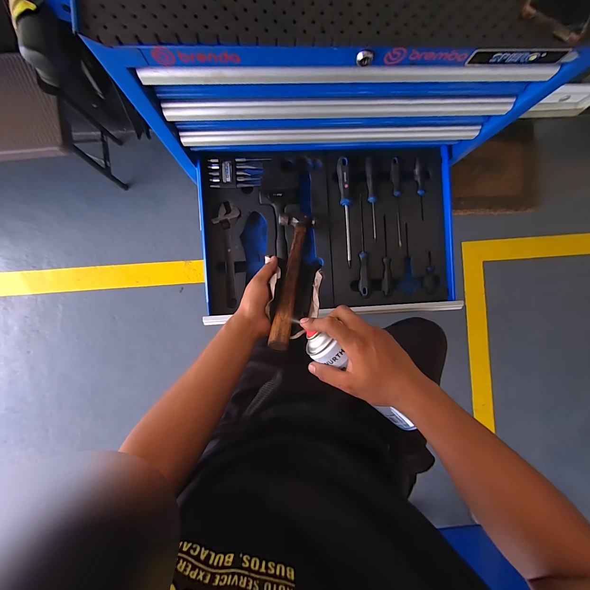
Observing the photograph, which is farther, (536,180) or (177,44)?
(536,180)

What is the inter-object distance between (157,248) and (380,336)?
1245 mm

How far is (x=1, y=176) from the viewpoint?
3.628ft

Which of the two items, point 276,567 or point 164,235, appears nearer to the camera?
point 276,567

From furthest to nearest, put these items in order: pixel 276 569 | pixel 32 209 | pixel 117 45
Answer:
1. pixel 32 209
2. pixel 117 45
3. pixel 276 569

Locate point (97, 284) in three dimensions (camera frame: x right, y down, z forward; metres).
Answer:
(-0.910, -0.047, 1.225)

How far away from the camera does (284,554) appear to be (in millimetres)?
258

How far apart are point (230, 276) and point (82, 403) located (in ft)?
4.005

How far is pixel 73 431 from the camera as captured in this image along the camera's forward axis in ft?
4.265

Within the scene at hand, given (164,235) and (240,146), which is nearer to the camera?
(240,146)

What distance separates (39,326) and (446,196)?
168.6 cm

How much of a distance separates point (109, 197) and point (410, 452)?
143.8cm

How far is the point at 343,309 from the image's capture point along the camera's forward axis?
0.368 meters

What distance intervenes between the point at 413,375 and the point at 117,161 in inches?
56.93

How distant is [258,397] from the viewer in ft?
1.467

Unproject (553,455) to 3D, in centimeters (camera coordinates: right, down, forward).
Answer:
(143.3, 88.8, 147.4)

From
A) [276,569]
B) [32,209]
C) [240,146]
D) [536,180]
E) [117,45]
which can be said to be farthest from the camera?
[536,180]

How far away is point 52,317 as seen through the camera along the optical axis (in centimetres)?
122.2

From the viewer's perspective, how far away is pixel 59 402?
4.049ft

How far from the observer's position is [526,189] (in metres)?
1.369

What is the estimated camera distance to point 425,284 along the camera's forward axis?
654mm

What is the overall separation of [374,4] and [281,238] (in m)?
0.400

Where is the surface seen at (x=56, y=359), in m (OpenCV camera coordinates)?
(-1.117, 0.303, 1.243)
